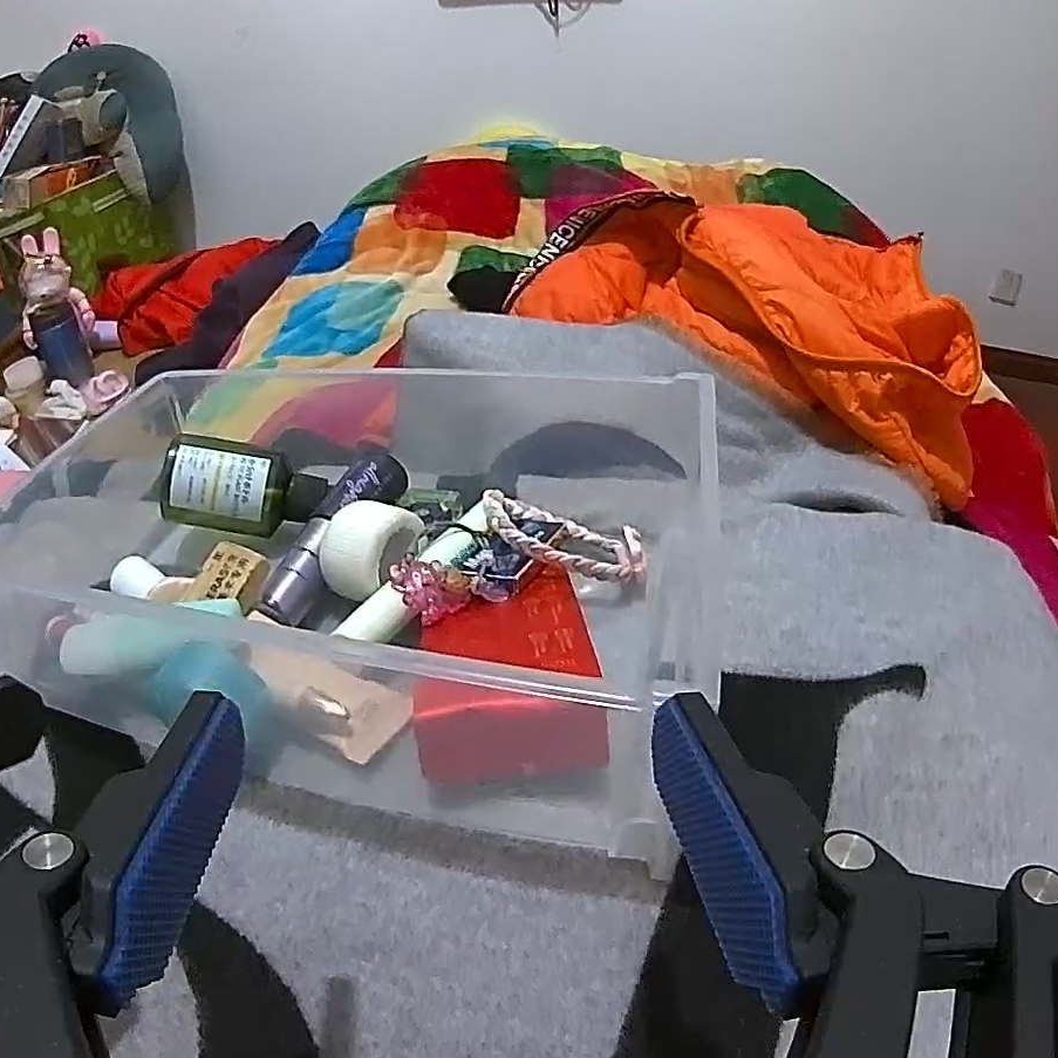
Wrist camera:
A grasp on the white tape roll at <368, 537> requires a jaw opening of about 39mm.
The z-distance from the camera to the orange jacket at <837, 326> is 430mm.
